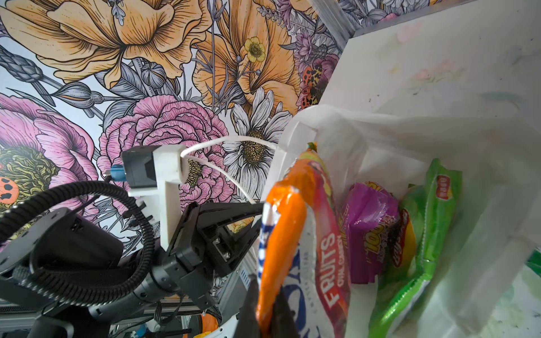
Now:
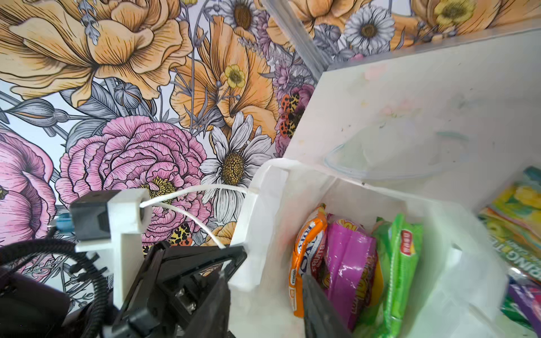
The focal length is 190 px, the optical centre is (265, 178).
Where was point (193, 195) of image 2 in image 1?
[217, 173]
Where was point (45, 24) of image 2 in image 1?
[77, 7]
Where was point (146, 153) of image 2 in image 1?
[172, 132]
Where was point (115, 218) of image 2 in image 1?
moved
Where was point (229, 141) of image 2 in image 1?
[250, 118]
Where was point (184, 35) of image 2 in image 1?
[204, 8]
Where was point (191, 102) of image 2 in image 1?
[212, 79]
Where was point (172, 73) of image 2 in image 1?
[193, 50]
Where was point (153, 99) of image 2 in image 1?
[176, 77]
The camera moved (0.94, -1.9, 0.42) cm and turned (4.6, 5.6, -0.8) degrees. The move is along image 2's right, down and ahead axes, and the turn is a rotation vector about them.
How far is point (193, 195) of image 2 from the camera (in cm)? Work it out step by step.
In image 1: (217, 173)
Lens distortion: small
Corrected for the turn = (217, 173) rotated by (-4.6, -5.6, 0.8) degrees = (197, 188)
Disparity in y = 188 − 195 = -7 px, too small to triangulate
Depth by eye ≈ 56.3 cm
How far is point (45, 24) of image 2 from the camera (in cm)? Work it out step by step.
In image 1: (77, 7)
Lens distortion: small, but non-square pixels can throw off triangulation
Depth by eye ≈ 33.7 cm
